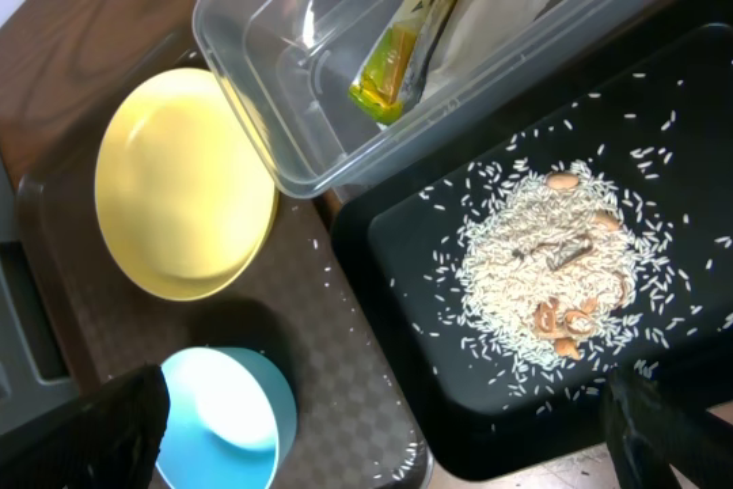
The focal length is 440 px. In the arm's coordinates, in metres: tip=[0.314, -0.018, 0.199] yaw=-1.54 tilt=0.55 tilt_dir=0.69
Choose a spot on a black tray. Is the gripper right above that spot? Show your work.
Black tray: at (725, 364)
Going straight down, the gripper lands at: (490, 295)
Offset right in the picture ≈ 0.126 m
Offset up in the picture ≈ -0.030 m
Picture right, in the arm's axes = (cos(yaw), sin(yaw)) = (cos(-1.54), sin(-1.54)) = (0.031, -1.000)
Picture up, in the arm's axes = (-sin(yaw), cos(yaw)) = (1.000, 0.031)
Move = offset right * picture right + offset up * picture up = 0.126 * (0.031, -1.000) + (-0.030) * (1.000, 0.031) = (-0.026, -0.127) m
Goal = tip + move = (0.314, -0.018) + (-0.026, -0.127) = (0.288, -0.145) m
Distance to move = sqrt((-0.026)^2 + (-0.127)^2) = 0.130 m
Lined up (within 0.02 m)? 0.130 >= 0.02, so no
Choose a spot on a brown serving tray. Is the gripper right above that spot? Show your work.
Brown serving tray: at (284, 313)
Going straight down, the gripper lands at: (490, 295)
Offset right in the picture ≈ -0.156 m
Offset up in the picture ≈ -0.022 m
Picture right, in the arm's axes = (cos(yaw), sin(yaw)) = (cos(-1.54), sin(-1.54)) = (0.031, -1.000)
Picture up, in the arm's axes = (-sin(yaw), cos(yaw)) = (1.000, 0.031)
Move = offset right * picture right + offset up * picture up = -0.156 * (0.031, -1.000) + (-0.022) * (1.000, 0.031) = (-0.027, 0.155) m
Goal = tip + move = (0.314, -0.018) + (-0.027, 0.155) = (0.287, 0.137) m
Distance to move = sqrt((-0.027)^2 + 0.155^2) = 0.157 m
Lined up (within 0.02 m)? 0.157 >= 0.02, so no
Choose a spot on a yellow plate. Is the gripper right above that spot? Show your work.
Yellow plate: at (185, 185)
Going straight down, the gripper lands at: (490, 295)
Offset right in the picture ≈ -0.252 m
Offset up in the picture ≈ 0.080 m
Picture right, in the arm's axes = (cos(yaw), sin(yaw)) = (cos(-1.54), sin(-1.54)) = (0.031, -1.000)
Picture up, in the arm's axes = (-sin(yaw), cos(yaw)) = (1.000, 0.031)
Move = offset right * picture right + offset up * picture up = -0.252 * (0.031, -1.000) + 0.080 * (1.000, 0.031) = (0.072, 0.254) m
Goal = tip + move = (0.314, -0.018) + (0.072, 0.254) = (0.386, 0.236) m
Distance to move = sqrt(0.072^2 + 0.254^2) = 0.264 m
Lined up (within 0.02 m)? 0.264 >= 0.02, so no
